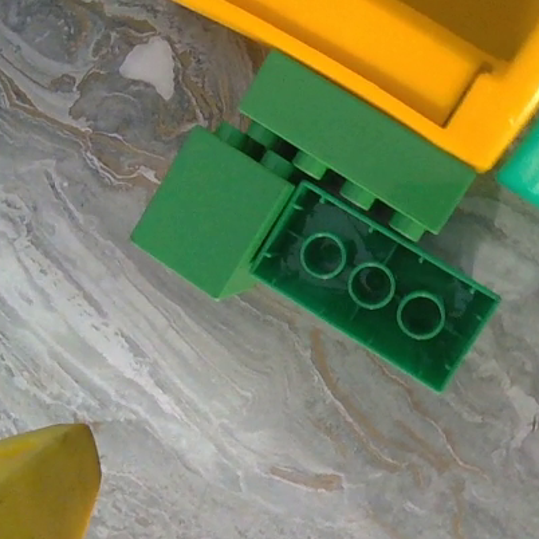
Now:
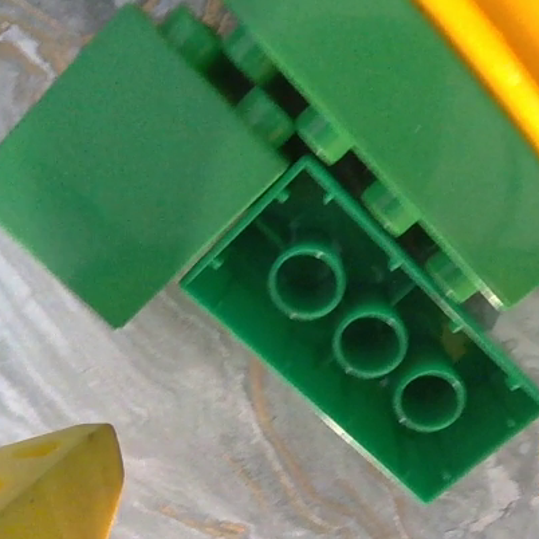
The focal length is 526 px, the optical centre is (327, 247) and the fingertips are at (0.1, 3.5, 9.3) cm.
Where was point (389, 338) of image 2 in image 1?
[384, 279]
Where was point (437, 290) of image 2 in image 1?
[401, 238]
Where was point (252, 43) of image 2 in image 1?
[263, 128]
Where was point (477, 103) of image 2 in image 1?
[381, 122]
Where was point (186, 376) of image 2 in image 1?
[272, 361]
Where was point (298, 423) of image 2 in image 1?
[356, 380]
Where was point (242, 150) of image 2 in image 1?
[267, 183]
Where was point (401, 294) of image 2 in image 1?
[389, 254]
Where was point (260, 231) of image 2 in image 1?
[295, 239]
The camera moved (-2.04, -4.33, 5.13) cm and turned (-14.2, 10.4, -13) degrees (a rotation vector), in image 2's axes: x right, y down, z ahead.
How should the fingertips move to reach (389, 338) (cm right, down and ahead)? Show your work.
Same point in image 1: (384, 279)
Lens distortion: small
Without the rotation = (384, 279) rotated by (14.2, -10.4, 13) degrees = (295, 150)
Parallax in y = 150 - 338 = -188 px
Pixels from centre = 150 - 247 = -97 px
Depth = (focal length * move down - pixels from centre * move ahead) / parallax = (526 * (-4.33) - (-97) * 5.13) / (-188) = (-2277.58 - (-497.61)) / (-188) = -1779.97 / (-188) = 9.5 cm
Right of the camera = (x - centre x) * depth / focal length = (389 - 327) * 9.5 / 526 = 1.1 cm
Down from the camera = (y - centre y) * depth / focal length = (338 - 247) * 9.5 / 526 = 1.6 cm
From the fingertips = (right, down, depth) - fingertips = (1.1, 1.6, 9.5) - (0.1, 3.5, 9.3) = (1.0, -1.9, 0.2) cm
Would the fingertips close on that exact spot? maybe
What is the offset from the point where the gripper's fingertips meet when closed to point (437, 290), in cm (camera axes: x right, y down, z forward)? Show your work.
Same point in image 1: (401, 238)
Lens distortion: small
Without the rotation = (401, 238) rotated by (14.2, -10.4, 13) degrees = (321, 112)
Parallax in y = 112 - 290 = -178 px
Pixels from centre = 112 - 247 = -135 px
Depth = (focal length * move down - pixels from centre * move ahead) / parallax = (526 * (-4.33) - (-135) * 5.13) / (-178) = (-2277.58 - (-692.55)) / (-178) = -1585.03 / (-178) = 8.9 cm
Right of the camera = (x - centre x) * depth / focal length = (437 - 327) * 8.9 / 526 = 1.9 cm
Down from the camera = (y - centre y) * depth / focal length = (290 - 247) * 8.9 / 526 = 0.7 cm
From the fingertips = (right, down, depth) - fingertips = (1.9, 0.7, 8.9) - (0.1, 3.5, 9.3) = (1.8, -2.8, -0.4) cm
Would the fingertips close on that exact spot? no
